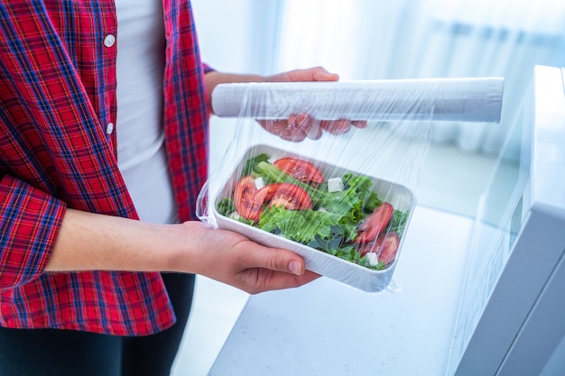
Query: Estimate how far from the lens the fresh salad is. Report lengths in cm.
Result: 65.8 centimeters
Query: Check which is bigger: the transparent food container seen at 307,252 or the roll of plastic wrap.
Result: the roll of plastic wrap
Query: At what distance from the camera does the roll of plastic wrap appear? Report lengths in cm.
Result: 65.5 centimeters
